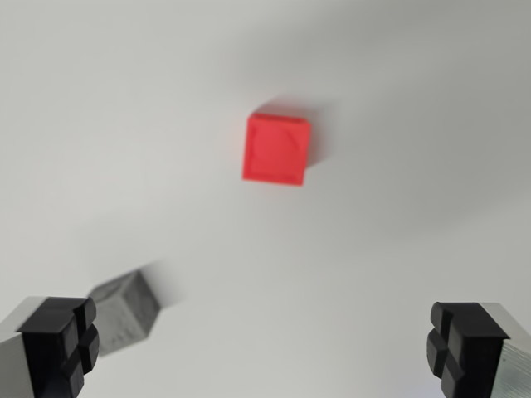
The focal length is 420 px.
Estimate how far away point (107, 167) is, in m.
0.412
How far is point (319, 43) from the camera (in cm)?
37.9
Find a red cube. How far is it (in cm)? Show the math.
Position in the image: (277, 138)
Edges: (245, 145), (307, 152)
Apparent span = √((307 − 245)² + (152 − 145)²) = 62 px
Real span ≈ 5.3 cm
Depth = focal length × real span ÷ apparent span = 420 × 5.3 ÷ 62 = 35.9 cm
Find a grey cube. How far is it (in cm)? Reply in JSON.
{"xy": [128, 307], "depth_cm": 40.1}
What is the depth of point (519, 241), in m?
0.434
